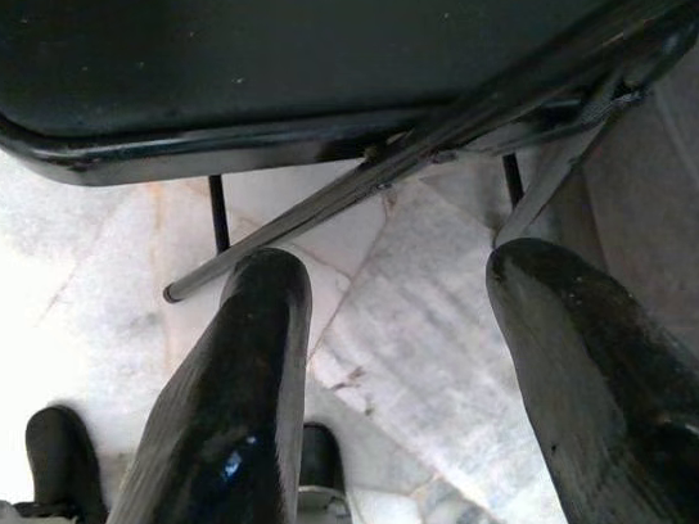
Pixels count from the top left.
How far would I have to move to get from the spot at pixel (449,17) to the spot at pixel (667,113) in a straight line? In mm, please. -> 190
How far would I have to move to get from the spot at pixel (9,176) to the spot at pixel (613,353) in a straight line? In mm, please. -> 790
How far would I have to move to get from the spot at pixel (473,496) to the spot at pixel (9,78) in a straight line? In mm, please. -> 642
